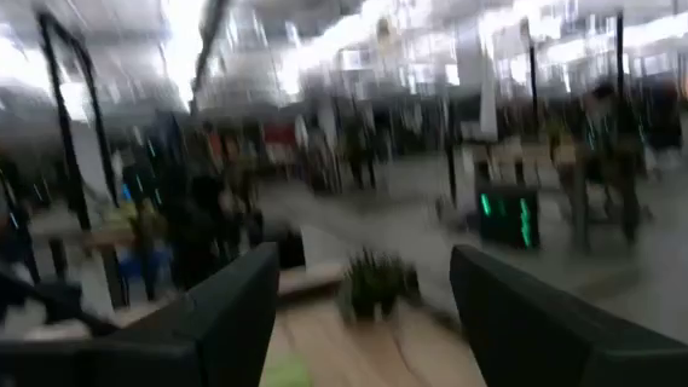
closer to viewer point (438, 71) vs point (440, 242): point (440, 242)
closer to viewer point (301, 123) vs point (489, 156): point (489, 156)
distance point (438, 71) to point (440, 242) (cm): 206
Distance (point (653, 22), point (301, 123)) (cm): 359
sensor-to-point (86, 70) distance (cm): 351
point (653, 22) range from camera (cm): 352
